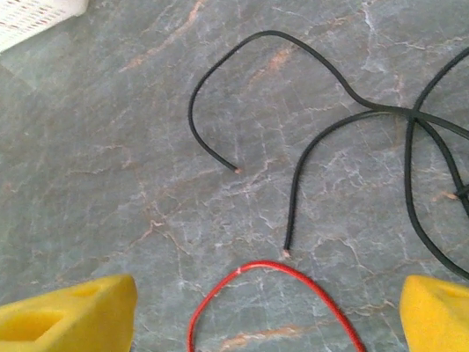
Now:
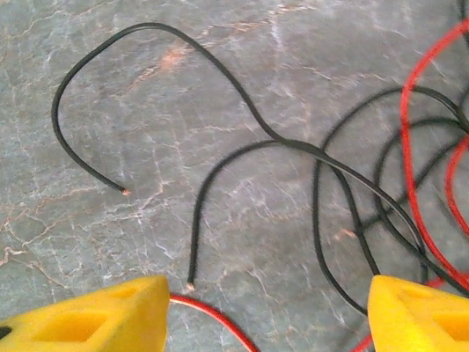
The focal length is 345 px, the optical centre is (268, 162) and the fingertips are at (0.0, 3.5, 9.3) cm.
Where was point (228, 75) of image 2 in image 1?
[325, 63]
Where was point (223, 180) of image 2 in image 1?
[319, 154]
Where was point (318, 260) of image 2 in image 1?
[414, 228]
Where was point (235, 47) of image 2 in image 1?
[332, 38]
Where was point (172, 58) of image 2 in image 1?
[279, 58]
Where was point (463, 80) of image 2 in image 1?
out of view
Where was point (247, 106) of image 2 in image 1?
[342, 86]
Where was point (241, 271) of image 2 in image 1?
[335, 240]
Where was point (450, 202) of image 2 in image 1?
out of view
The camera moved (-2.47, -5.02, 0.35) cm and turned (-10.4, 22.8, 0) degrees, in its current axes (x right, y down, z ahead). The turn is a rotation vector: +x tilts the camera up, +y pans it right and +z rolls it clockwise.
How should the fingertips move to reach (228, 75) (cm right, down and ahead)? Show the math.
Same point in image 1: (325, 63)
Lens distortion: small
Corrected for the turn = (325, 63) rotated by (10.4, -22.8, 0) degrees = (184, -12)
Shift in y = -12 − 75 = -87 px
Pixels from centre = -12 − 162 = -174 px
Depth = (focal length × move down − pixels from centre × move ahead) ÷ shift = (345 × (-5.02) − (-174) × 0.35) ÷ (-87) = (-1731.9 − (-60.9)) ÷ (-87) = -1671 ÷ (-87) = 19.2 cm
Right of the camera = (x − centre x) × depth ÷ focal length = (228 − 268) × 19.2 ÷ 345 = -2.2 cm
Down from the camera = (y − centre y) × depth ÷ focal length = (75 − 162) × 19.2 ÷ 345 = -4.8 cm
Offset = (right, down, depth) − fingertips = (-2.2, -4.8, 19.2) − (0.0, 3.5, 9.3) = (-2.2, -8.3, 9.9) cm
Would the fingertips close on that exact spot? no
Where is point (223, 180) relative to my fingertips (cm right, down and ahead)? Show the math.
Same point in image 1: (319, 154)
Lens distortion: small
Corrected for the turn = (319, 154) rotated by (10.4, -22.8, 0) degrees = (179, 89)
Shift in y = 89 − 180 = -91 px
Pixels from centre = 89 − 162 = -73 px
Depth = (focal length × move down − pixels from centre × move ahead) ÷ shift = (345 × (-5.02) − (-73) × 0.35) ÷ (-91) = (-1731.9 − (-25.55)) ÷ (-91) = -1706.35 ÷ (-91) = 18.8 cm
Right of the camera = (x − centre x) × depth ÷ focal length = (223 − 268) × 18.8 ÷ 345 = -2.5 cm
Down from the camera = (y − centre y) × depth ÷ focal length = (180 − 162) × 18.8 ÷ 345 = 1.0 cm
Offset = (right, down, depth) − fingertips = (-2.5, 1.0, 18.8) − (0.0, 3.5, 9.3) = (-2.5, -2.5, 9.5) cm
Would the fingertips close on that exact spot? no
